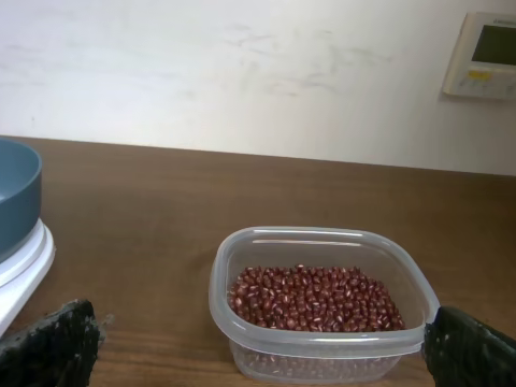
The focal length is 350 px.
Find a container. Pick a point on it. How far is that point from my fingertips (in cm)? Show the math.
Where the fingertips would meet: at (266, 321), depth: about 9.5 cm
Container: at (281, 356), depth: about 23.1 cm
Forward = object depth - fingertip depth = 23.1 - 9.5 = 13.6 cm
Right of the fingertips: about 1.0 cm
Down from the fingertips: about 7.4 cm
Straight-line distance = sqrt(forward^2 + right^2 + down^2) = sqrt(13.6^2 + 1.0^2 + 7.4^2) = 15.5 cm
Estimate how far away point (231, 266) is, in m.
0.28
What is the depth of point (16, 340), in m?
0.07
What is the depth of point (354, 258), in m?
0.30
